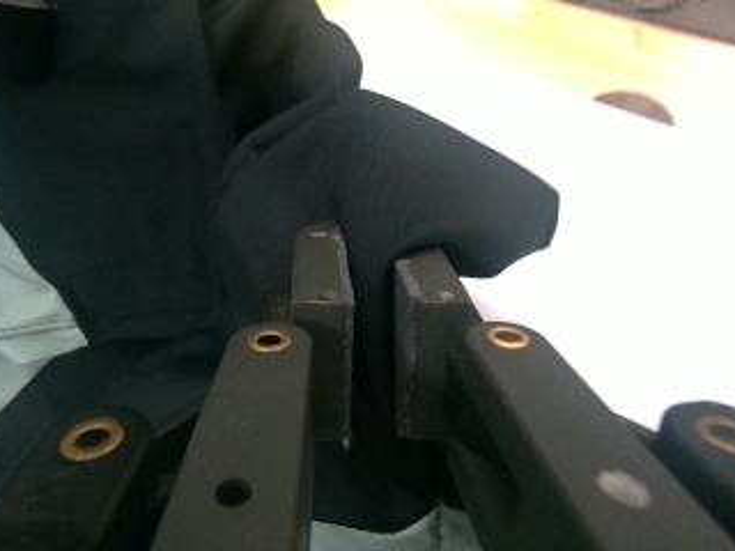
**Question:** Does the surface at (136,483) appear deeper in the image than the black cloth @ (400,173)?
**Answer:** no

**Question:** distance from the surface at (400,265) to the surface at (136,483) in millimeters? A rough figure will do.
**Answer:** 60

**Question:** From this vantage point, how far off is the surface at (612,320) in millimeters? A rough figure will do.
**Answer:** 218

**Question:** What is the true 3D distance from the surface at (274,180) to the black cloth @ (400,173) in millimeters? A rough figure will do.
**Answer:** 32

